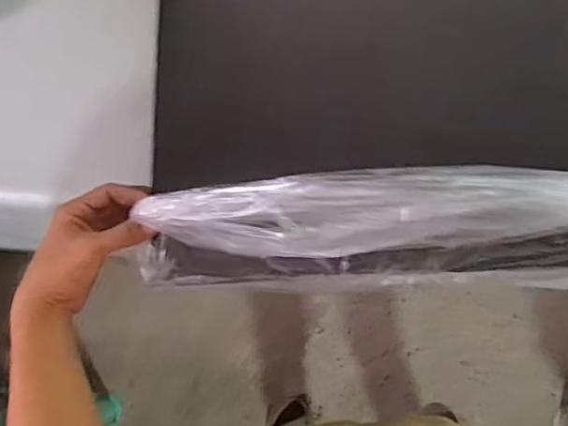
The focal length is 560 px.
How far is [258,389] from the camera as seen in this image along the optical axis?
1.262 m

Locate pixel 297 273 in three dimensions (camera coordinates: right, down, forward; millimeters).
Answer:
(11, 48, 447)

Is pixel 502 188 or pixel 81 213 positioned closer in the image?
pixel 502 188

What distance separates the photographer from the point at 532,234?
0.426 m

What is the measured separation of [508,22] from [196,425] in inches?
43.10

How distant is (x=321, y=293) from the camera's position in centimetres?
129.0

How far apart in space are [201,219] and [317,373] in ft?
2.950

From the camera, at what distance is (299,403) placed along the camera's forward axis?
1224 mm

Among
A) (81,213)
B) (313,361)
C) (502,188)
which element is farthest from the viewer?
(313,361)

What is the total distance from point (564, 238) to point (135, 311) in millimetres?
1037

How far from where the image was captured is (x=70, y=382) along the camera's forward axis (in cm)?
42.3

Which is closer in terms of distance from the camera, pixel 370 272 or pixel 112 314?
pixel 370 272

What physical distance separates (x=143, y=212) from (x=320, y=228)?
0.140 m

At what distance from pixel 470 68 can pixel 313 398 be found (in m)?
0.918

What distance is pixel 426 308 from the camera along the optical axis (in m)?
1.298

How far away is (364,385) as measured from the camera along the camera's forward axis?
1222 millimetres

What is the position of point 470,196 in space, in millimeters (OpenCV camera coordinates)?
(140, -12, 414)

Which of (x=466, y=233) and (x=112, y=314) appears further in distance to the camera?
(x=112, y=314)

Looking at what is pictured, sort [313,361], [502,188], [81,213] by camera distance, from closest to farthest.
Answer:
[502,188]
[81,213]
[313,361]

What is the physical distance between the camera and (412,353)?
1292 mm

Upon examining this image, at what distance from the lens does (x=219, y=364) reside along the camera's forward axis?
128.5cm

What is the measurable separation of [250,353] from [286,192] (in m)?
0.920

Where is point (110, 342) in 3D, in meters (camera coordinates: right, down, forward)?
(-0.385, 0.289, 1.276)
